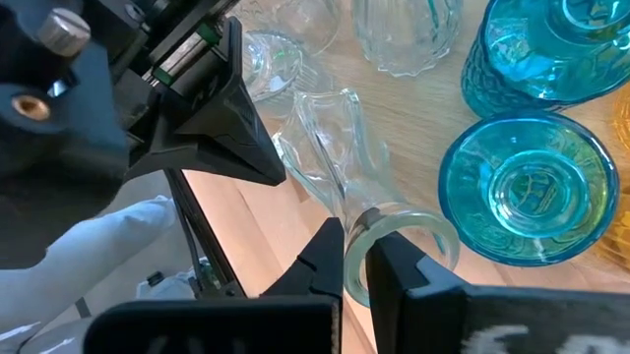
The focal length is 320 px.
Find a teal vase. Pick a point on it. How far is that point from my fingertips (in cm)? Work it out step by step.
Where the fingertips would meet: at (351, 231), depth ≈ 10.9 cm
Teal vase: at (528, 187), depth ≈ 12.9 cm
Forward = object depth − fingertip depth = 12.9 − 10.9 = 2.0 cm
Right of the fingertips ≈ 7.4 cm
Down from the fingertips ≈ -1.4 cm
Distance = √(forward² + right² + down²) = √(2.0² + 7.4² + (-1.4)²) = 7.8 cm
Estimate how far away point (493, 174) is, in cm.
13.4
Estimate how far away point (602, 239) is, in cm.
19.2
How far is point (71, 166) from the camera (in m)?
0.059
